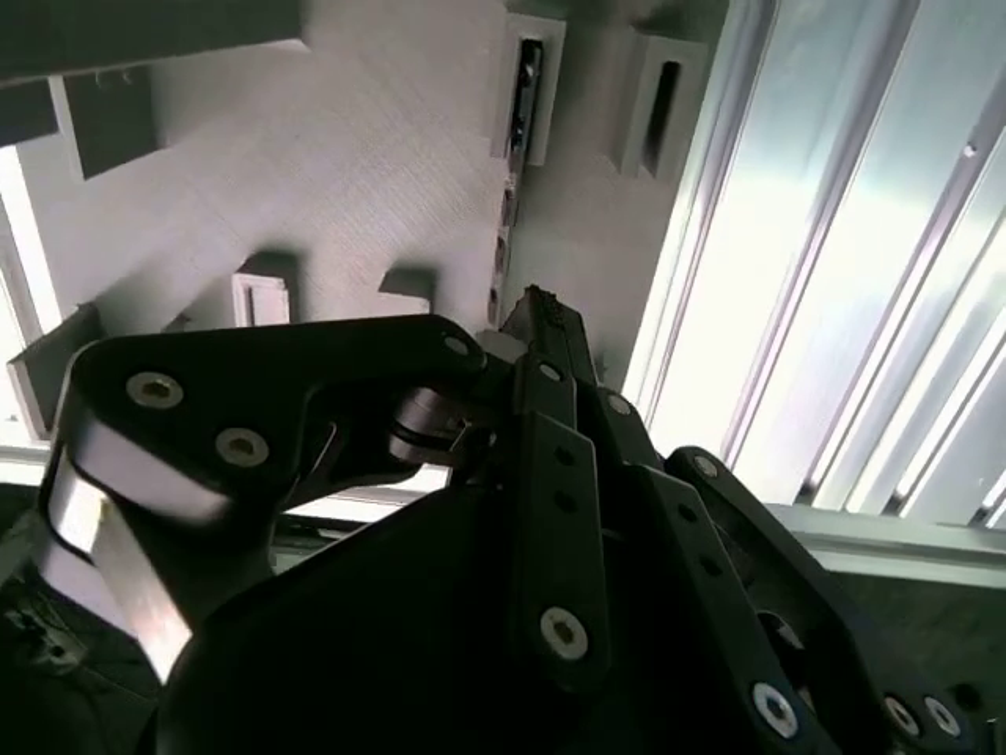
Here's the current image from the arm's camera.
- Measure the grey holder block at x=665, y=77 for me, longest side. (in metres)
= 0.033
